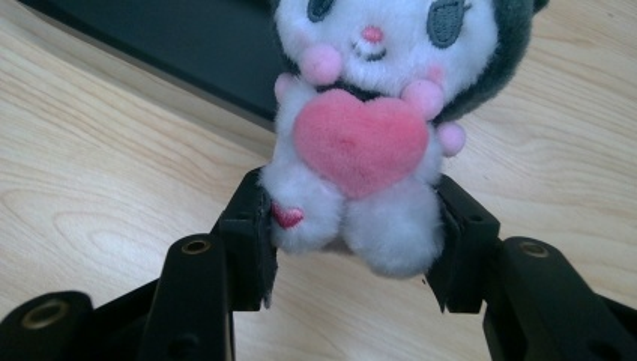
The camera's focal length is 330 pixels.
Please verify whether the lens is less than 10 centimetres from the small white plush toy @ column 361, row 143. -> yes
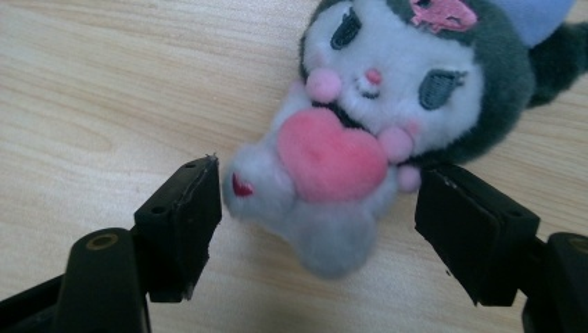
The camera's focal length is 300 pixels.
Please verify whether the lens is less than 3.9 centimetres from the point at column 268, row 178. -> no
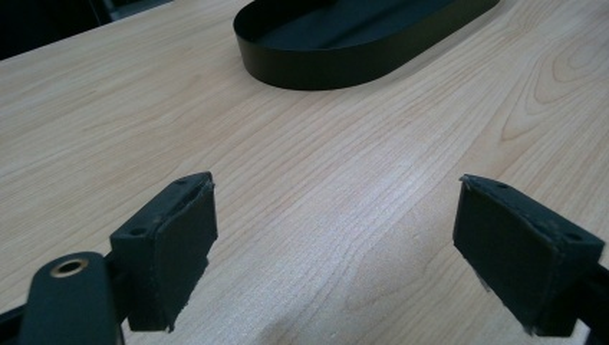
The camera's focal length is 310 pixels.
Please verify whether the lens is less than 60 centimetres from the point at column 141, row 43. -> yes
